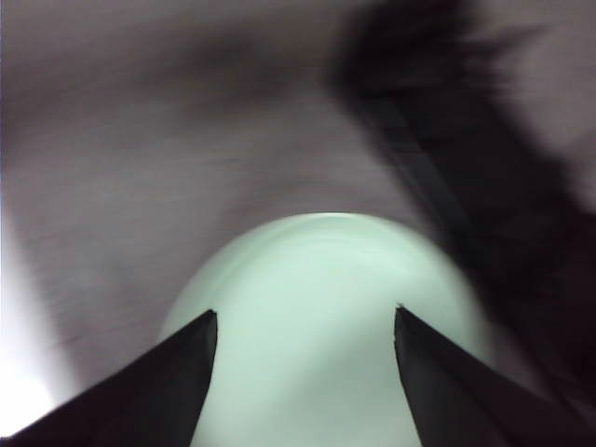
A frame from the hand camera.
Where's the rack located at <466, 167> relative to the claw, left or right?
Right.

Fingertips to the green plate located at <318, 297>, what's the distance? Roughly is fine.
Around 7in.

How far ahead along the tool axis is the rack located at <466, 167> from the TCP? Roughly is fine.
Around 8in.

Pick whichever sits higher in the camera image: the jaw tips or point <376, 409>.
The jaw tips.

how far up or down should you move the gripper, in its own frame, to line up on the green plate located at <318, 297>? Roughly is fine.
3in down.

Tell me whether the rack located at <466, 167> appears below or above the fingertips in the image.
Above.

